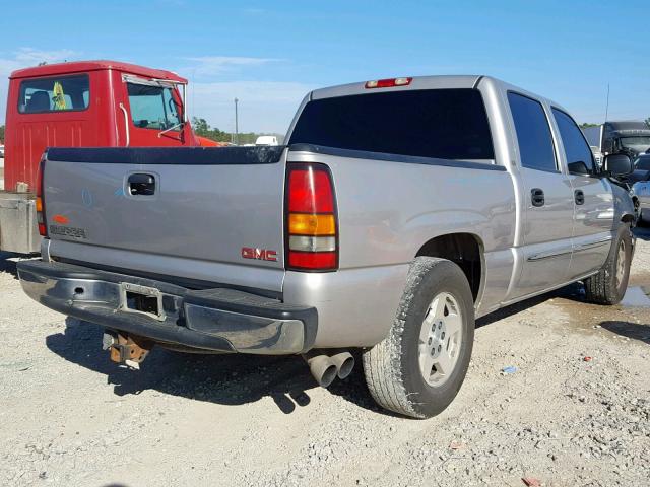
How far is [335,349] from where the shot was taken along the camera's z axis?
3162mm

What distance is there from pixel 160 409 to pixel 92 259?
3.18ft

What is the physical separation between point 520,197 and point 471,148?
1.53 feet

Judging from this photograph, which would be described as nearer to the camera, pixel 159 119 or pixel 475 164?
pixel 475 164

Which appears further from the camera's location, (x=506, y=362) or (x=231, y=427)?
(x=506, y=362)

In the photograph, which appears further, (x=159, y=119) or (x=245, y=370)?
(x=159, y=119)

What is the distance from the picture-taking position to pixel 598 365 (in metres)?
4.49

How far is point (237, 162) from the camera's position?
9.52 feet

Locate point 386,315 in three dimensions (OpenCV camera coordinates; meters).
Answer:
(0.30, 0.34, 3.09)

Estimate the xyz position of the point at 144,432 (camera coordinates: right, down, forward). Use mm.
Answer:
(-973, 1023, 3465)

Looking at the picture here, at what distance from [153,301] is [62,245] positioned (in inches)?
35.8

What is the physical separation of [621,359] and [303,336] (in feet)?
9.74

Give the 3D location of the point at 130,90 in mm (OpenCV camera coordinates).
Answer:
(-2418, -1901, 7980)

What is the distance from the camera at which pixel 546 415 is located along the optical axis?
366cm

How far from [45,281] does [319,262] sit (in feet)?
5.62

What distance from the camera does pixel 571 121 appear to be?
18.8 feet

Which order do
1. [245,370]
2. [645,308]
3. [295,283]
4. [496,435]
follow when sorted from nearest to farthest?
[295,283] → [496,435] → [245,370] → [645,308]

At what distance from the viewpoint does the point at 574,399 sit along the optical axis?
388 centimetres

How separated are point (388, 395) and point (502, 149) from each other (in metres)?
1.84

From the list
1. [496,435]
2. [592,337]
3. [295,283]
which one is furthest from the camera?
[592,337]

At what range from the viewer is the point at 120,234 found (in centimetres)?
340

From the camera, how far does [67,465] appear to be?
311 centimetres

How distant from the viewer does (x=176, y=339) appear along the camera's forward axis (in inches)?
116
